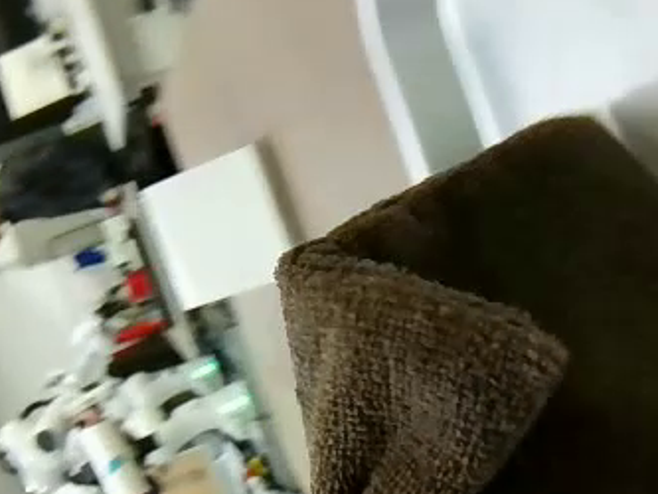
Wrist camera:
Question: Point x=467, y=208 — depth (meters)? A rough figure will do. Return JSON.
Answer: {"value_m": 0.17}

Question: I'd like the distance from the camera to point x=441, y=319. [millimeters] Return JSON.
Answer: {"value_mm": 123}

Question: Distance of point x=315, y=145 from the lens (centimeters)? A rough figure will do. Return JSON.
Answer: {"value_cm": 44}

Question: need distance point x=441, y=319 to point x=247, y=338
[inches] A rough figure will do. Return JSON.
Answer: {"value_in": 34}

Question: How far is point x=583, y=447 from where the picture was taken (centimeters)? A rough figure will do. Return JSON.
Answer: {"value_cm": 15}

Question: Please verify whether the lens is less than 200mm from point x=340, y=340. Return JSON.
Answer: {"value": true}

